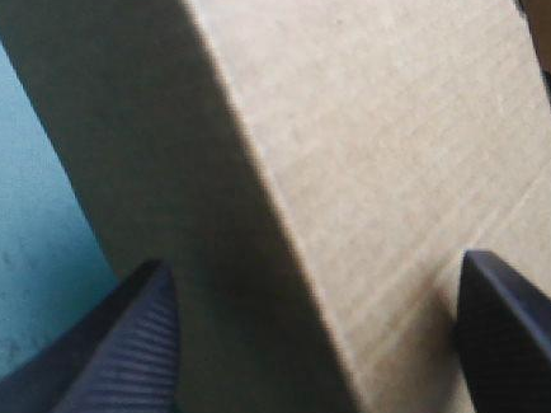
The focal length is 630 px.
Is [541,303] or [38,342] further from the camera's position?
[38,342]

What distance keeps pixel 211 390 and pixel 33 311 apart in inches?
7.55

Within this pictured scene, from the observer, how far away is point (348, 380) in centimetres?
10.8

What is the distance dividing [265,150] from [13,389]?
46 mm

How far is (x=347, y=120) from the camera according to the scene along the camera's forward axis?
113 mm

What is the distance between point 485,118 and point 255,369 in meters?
0.082

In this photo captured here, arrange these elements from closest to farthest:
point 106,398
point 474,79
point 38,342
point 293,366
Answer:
point 106,398, point 293,366, point 474,79, point 38,342

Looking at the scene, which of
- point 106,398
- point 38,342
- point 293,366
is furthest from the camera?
point 38,342

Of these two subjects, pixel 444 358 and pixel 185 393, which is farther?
pixel 185 393

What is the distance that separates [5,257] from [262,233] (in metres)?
0.256

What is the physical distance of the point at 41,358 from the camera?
0.088 meters

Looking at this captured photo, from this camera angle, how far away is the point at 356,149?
114mm

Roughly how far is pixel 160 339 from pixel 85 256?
0.790ft

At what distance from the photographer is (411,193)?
0.411ft

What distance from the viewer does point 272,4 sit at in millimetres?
102

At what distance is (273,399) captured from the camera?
133 mm

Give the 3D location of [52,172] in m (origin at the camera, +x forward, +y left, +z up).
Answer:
(0.345, 0.119, 0.019)

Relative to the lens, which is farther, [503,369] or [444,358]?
[444,358]

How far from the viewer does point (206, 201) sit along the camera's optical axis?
0.115 metres

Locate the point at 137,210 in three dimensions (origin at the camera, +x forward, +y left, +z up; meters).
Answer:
(0.141, 0.030, -0.001)

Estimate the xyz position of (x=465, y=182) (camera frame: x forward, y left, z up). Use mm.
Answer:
(142, -43, 5)

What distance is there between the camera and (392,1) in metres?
0.129
